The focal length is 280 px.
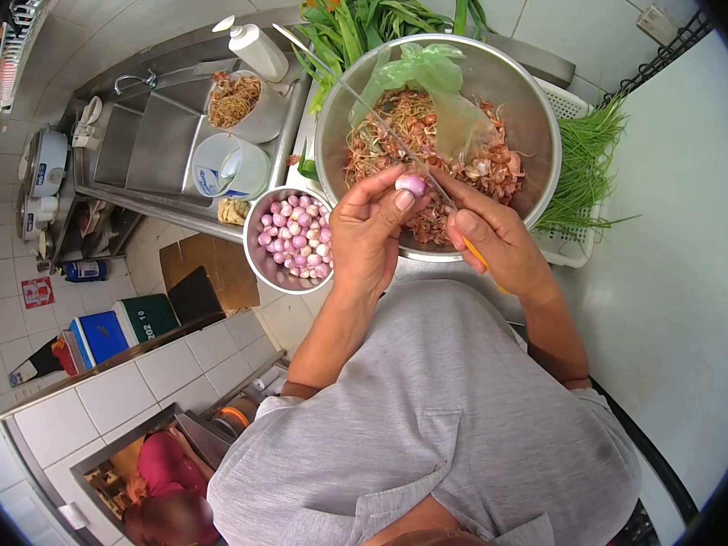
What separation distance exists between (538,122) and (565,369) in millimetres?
336

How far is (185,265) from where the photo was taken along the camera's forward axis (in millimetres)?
1678

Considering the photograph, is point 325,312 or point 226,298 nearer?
point 325,312

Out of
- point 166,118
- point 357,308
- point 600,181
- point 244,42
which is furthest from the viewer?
point 166,118

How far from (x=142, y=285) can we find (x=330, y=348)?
2.286 metres

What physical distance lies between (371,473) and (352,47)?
548 mm

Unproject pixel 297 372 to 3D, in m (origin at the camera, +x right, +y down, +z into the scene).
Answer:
(-0.097, 0.149, 0.392)

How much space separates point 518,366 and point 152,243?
236.5 centimetres

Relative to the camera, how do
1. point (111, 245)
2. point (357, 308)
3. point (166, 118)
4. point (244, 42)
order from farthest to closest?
point (111, 245)
point (166, 118)
point (244, 42)
point (357, 308)

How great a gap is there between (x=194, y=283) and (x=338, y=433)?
1.864 metres

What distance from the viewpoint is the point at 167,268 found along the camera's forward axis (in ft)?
5.592

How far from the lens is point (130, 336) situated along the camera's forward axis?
1.278m

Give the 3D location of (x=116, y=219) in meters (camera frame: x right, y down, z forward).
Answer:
(-1.896, -0.383, 1.487)

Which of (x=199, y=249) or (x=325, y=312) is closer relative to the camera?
(x=325, y=312)

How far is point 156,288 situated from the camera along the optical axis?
1.738 m

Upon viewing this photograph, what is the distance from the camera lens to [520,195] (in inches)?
13.97

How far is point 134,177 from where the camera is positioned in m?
0.798

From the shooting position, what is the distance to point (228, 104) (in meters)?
0.444

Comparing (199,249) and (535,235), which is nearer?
(535,235)

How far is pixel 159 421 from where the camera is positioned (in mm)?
730

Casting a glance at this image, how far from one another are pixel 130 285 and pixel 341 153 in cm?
236.4

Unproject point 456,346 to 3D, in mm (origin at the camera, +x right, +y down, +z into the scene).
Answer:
(103, 82, 291)

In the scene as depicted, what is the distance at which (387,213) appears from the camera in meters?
0.254
